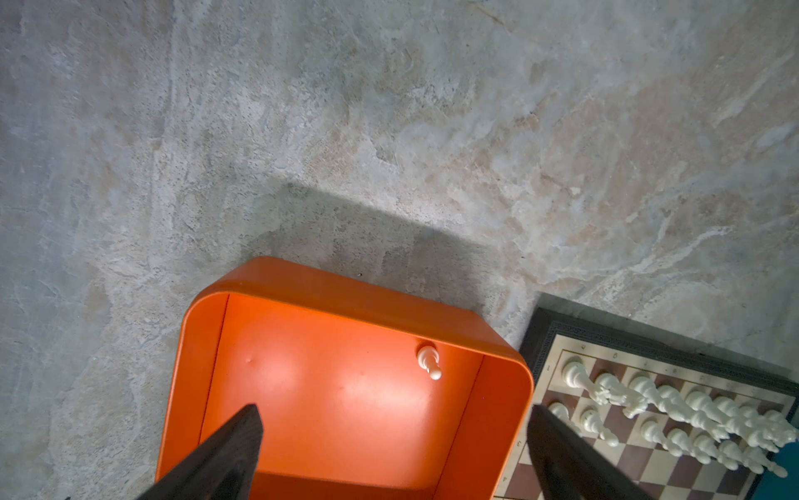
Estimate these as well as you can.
1. aim check on the orange tray at (x=301, y=341), tolerance 2 inches
Return a boolean.
False
2. How much should the hand move in the plane perpendicular to the gripper's axis to point right at the board at (x=672, y=478)? Tell me briefly.
I'd say 10.0 inches right and 7.5 inches down.
3. Is the white chessmen at (x=622, y=396) sitting left or right of the fingertips? Tell me briefly.
I'd say right.
4. Does reaching the white pawn at (x=575, y=373) mean moving the hand left or right? Tell me briefly.
My answer: right.
5. Is the gripper going to be short of the orange tray at (x=301, y=341) even after moving 5 inches in the direction it points? Return a boolean.
False
6. Would the board at (x=672, y=478) remain out ahead of the end effector after it moves 2 inches forward? Return a boolean.
True
